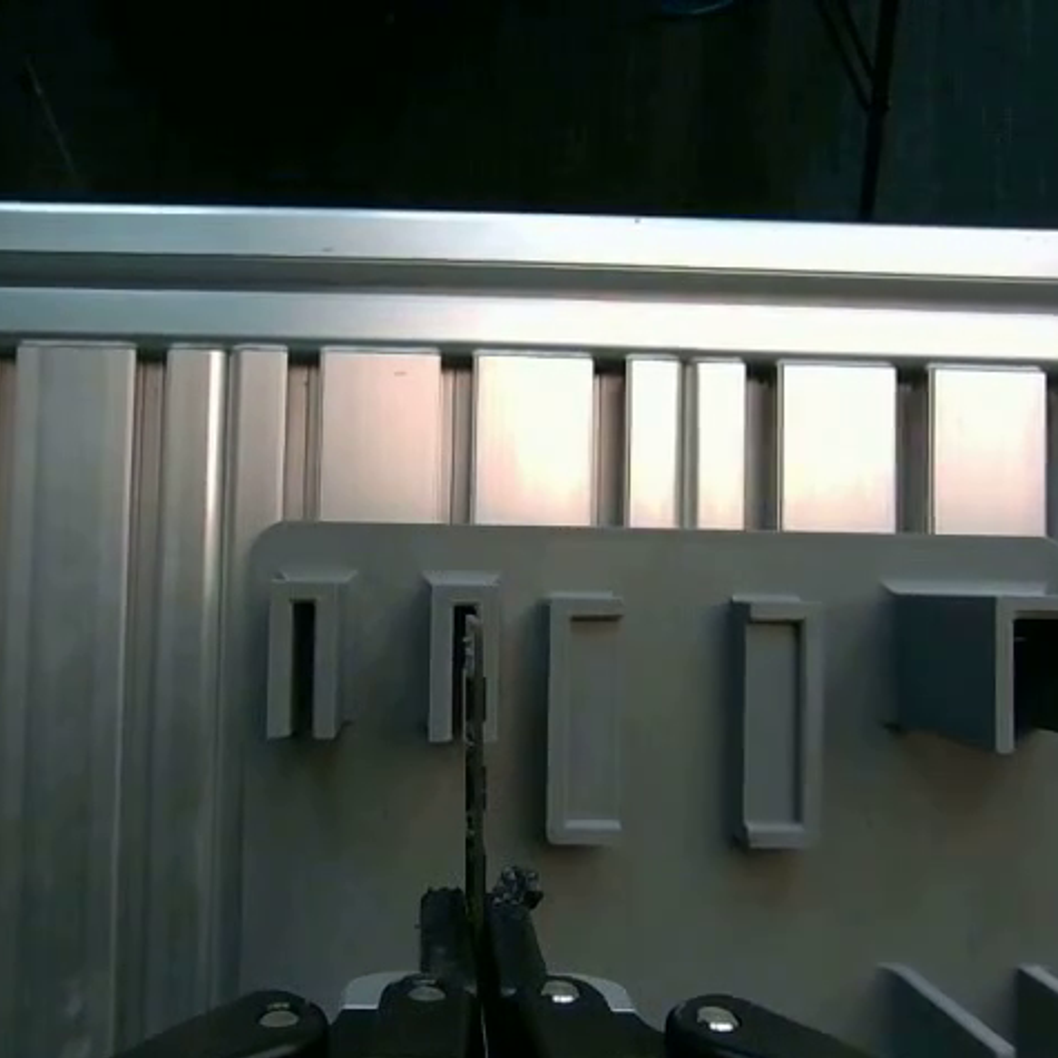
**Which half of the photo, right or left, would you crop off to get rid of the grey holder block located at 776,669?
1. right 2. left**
1

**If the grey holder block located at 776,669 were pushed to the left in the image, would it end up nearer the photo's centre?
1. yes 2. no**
1

